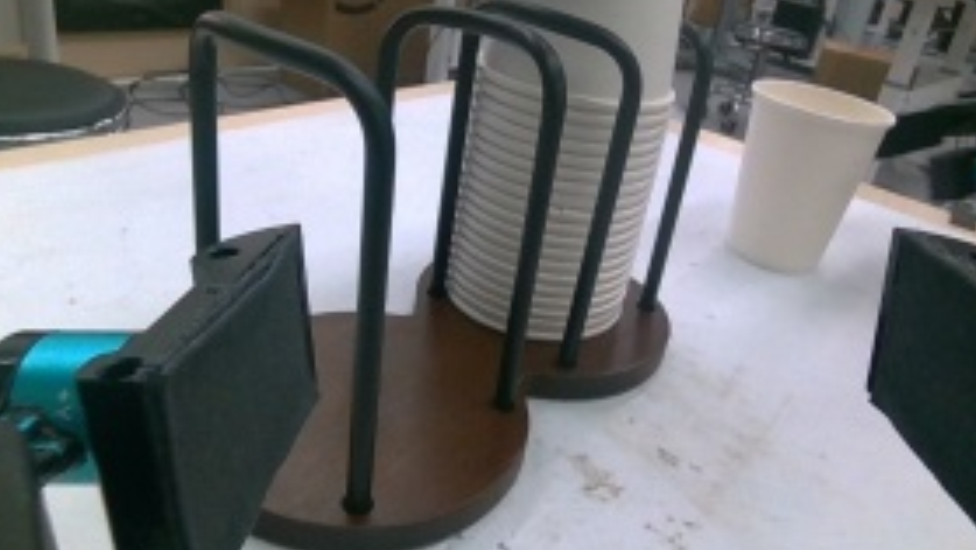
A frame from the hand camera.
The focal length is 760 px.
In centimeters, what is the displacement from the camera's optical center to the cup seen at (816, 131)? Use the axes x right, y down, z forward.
(14.9, -6.4, 38.0)
